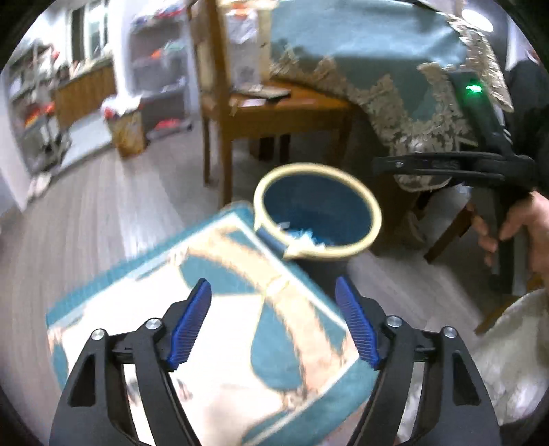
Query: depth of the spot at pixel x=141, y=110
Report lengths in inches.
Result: 36.6 inches
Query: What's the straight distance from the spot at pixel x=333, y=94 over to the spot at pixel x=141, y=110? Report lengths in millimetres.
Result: 1106 millimetres
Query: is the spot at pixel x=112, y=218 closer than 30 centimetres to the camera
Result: No
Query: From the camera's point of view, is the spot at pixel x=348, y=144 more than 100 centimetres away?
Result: No
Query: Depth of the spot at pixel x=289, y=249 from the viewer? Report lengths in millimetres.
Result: 336 millimetres
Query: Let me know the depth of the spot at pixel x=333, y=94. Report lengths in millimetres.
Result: 474 millimetres
